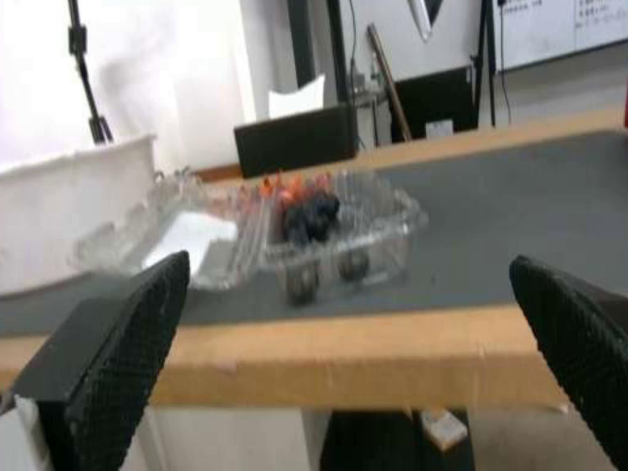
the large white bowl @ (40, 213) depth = 36.1 cm
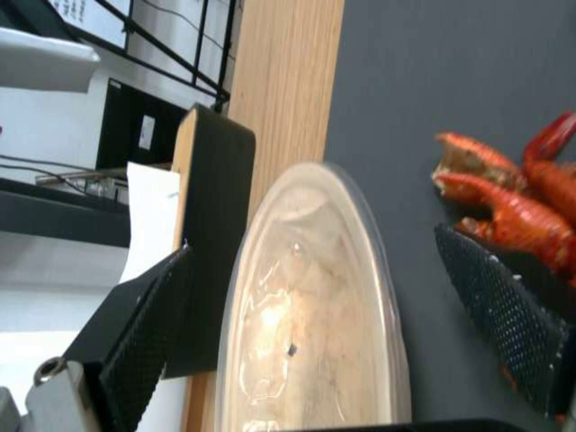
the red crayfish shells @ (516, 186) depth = 14.0 cm
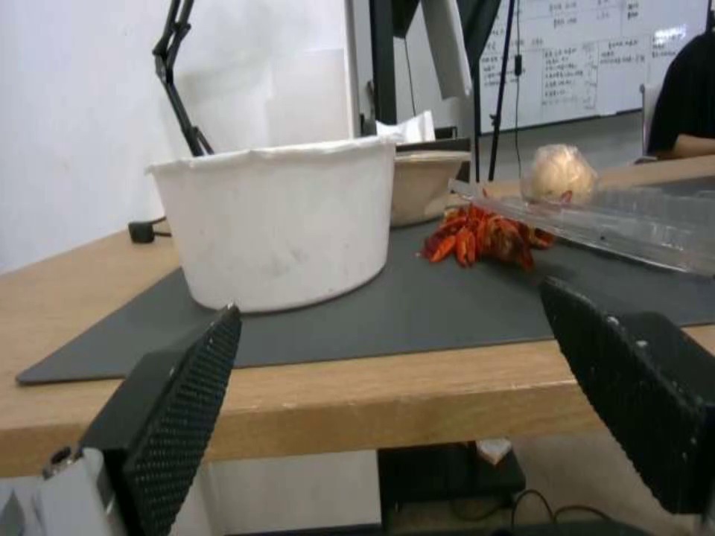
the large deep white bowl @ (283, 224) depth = 25.8 cm
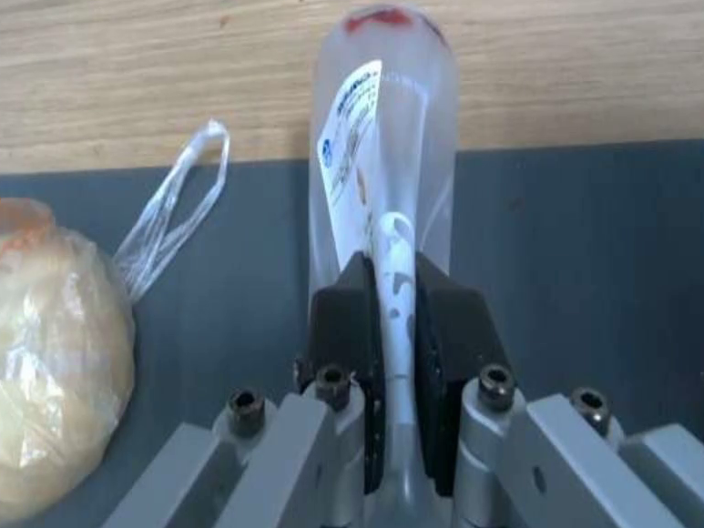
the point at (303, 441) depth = 7.4 cm
